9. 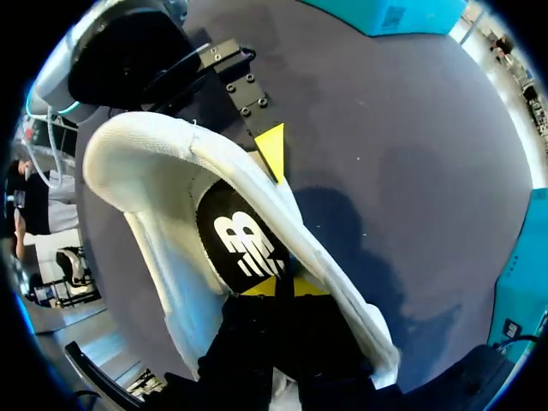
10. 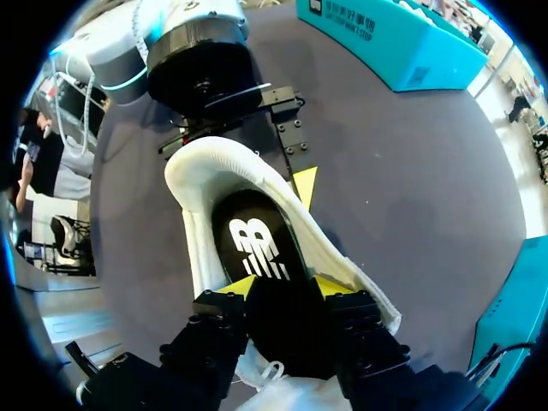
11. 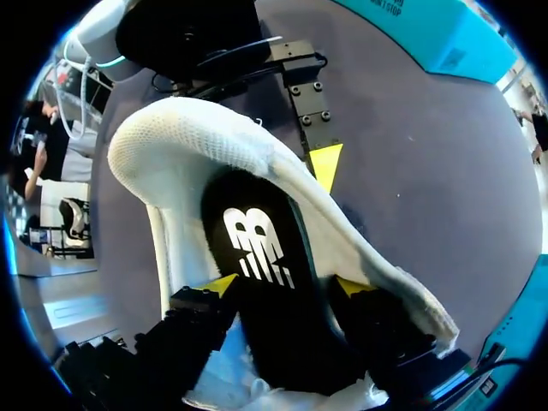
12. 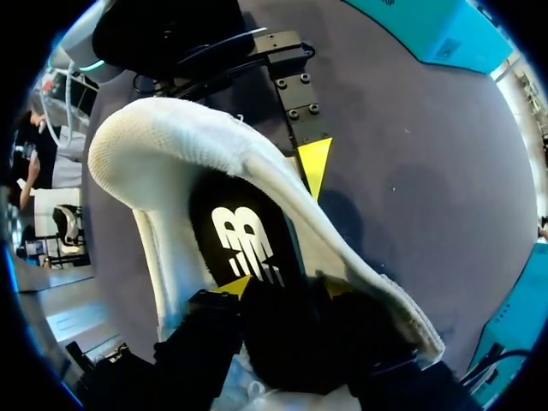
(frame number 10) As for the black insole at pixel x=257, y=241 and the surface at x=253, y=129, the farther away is the surface at x=253, y=129.
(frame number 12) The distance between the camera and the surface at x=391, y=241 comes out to 0.13 m.
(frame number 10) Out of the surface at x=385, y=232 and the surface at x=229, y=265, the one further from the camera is the surface at x=385, y=232.
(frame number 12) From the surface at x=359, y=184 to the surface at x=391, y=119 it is 0.07 m.
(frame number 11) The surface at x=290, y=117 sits 0.15 m from the camera.
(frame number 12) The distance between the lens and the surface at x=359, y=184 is 0.13 m.
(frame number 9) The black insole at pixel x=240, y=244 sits 0.11 m from the camera.
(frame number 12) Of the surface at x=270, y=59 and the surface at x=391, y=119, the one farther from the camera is the surface at x=391, y=119.
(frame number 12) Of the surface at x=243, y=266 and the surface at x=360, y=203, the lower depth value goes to the surface at x=243, y=266.
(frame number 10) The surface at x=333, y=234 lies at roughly 0.17 m from the camera.
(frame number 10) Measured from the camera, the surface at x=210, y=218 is 0.11 m away.
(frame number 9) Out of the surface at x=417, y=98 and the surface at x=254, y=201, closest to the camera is the surface at x=254, y=201.
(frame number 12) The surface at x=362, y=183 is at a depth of 0.13 m.
